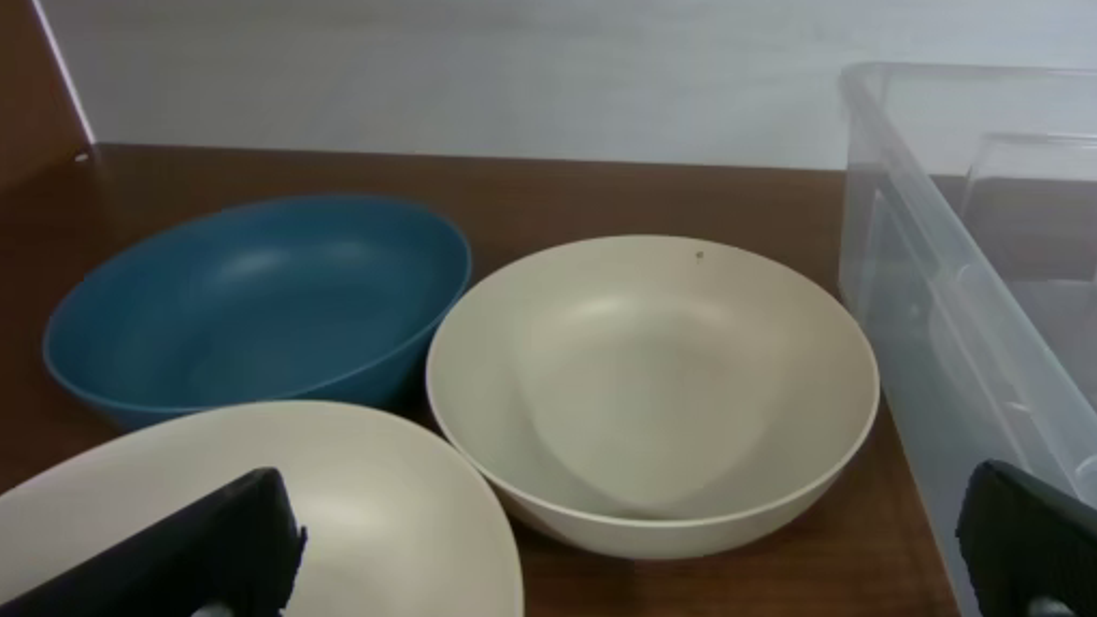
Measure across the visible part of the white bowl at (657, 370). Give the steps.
Physical size ≈ 18.4 cm
Edges: (431, 397), (878, 397)
Size in the image = 878 - 431 = 447 px
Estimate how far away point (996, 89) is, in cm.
35.1
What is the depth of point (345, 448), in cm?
27.2
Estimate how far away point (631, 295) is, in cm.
40.6
